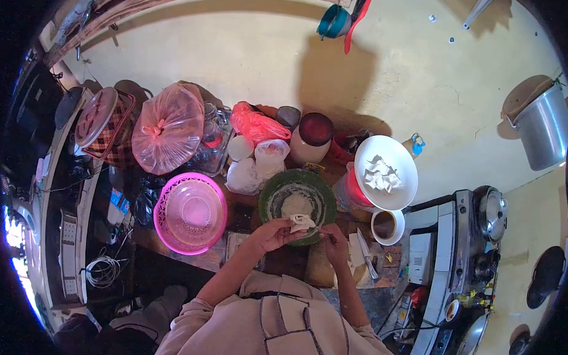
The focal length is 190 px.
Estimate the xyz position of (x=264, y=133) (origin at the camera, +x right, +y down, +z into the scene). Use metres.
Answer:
(-0.060, -0.132, 0.562)

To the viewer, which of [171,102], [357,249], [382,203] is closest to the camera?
[382,203]

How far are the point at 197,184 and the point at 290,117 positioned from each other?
0.388 m

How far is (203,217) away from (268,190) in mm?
250

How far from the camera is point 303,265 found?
57.6 centimetres

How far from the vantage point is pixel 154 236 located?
0.563 meters

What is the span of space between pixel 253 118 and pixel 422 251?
1.657 metres

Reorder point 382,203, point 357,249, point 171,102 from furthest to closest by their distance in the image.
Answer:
point 357,249, point 171,102, point 382,203

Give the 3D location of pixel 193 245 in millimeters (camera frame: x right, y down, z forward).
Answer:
(-303, 223, 547)

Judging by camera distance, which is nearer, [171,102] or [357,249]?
[171,102]

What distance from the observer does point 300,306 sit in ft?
0.829

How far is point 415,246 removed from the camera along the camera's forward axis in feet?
4.251

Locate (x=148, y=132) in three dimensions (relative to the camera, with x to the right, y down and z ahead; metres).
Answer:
(-0.412, -0.135, 0.452)

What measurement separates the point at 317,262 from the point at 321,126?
0.430 metres

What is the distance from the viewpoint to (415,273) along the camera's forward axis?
1210 millimetres

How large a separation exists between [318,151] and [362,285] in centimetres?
50.4

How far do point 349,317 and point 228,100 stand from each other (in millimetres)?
802

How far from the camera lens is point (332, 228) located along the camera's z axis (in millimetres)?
443

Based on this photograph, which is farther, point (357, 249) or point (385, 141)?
point (357, 249)

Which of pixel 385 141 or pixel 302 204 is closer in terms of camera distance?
pixel 385 141

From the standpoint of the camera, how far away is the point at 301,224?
0.412 meters

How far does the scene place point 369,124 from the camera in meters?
0.609

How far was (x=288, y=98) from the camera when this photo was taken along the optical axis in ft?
1.990
